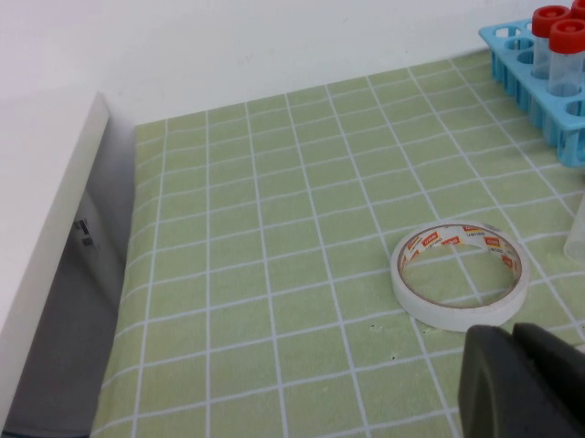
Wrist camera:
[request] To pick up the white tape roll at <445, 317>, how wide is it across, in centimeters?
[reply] about 9.4 centimeters
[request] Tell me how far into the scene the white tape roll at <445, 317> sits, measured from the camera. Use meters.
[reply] about 0.377 meters
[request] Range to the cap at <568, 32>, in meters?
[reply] about 0.462 meters
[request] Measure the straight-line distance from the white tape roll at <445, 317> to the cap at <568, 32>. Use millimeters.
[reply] about 268 millimeters
